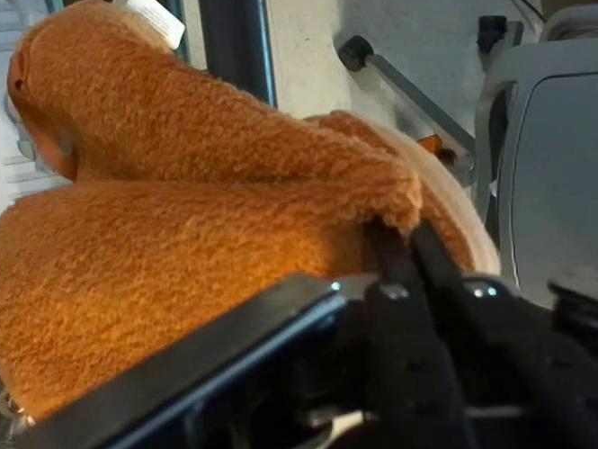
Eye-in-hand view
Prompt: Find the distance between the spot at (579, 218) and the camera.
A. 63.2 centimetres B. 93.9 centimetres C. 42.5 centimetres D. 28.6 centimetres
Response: B. 93.9 centimetres

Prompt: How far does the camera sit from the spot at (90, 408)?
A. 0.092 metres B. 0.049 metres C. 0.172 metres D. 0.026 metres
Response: A. 0.092 metres

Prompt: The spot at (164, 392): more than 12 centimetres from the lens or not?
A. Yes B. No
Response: B. No

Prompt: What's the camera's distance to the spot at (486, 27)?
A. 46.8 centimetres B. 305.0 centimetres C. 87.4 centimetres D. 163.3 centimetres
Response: D. 163.3 centimetres

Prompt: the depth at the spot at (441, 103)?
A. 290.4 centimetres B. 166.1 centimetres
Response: B. 166.1 centimetres

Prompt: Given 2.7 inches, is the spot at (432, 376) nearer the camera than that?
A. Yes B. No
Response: B. No

